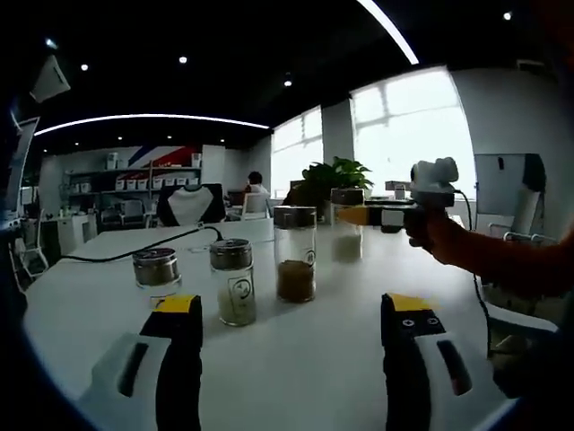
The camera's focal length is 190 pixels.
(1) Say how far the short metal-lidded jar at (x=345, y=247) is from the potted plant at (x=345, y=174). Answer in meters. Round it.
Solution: 0.69 m
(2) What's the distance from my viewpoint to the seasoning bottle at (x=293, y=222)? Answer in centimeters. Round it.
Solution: 22 cm
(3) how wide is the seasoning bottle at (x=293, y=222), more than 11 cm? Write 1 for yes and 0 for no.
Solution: 0
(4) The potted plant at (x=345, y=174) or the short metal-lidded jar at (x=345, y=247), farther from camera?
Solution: the potted plant
